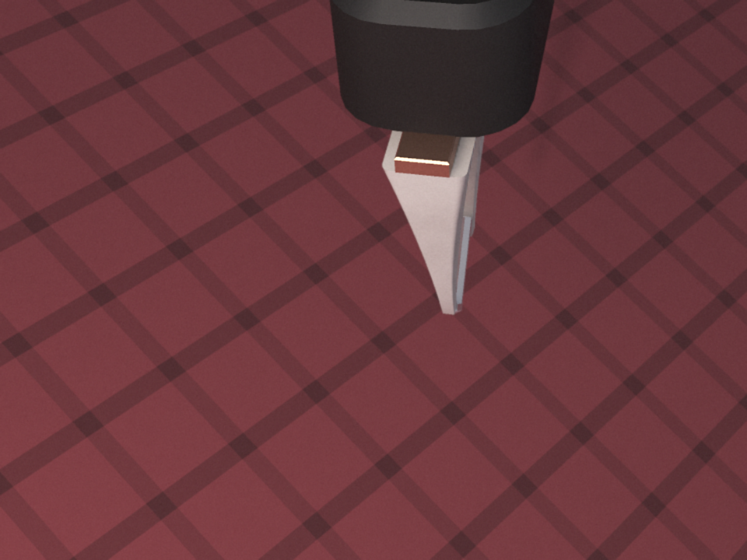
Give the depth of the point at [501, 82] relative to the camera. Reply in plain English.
Somewhere near 374 mm.
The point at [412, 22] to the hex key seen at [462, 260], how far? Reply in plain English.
It comes to 146 mm.
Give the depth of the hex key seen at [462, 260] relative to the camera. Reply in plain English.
The hex key seen at [462, 260] sits about 492 mm away.
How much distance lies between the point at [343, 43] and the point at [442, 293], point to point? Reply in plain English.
About 114 mm, straight-line.
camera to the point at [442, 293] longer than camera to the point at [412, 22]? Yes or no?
yes
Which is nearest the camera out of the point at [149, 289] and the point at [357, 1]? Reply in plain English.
The point at [357, 1].
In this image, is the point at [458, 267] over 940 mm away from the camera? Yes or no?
no
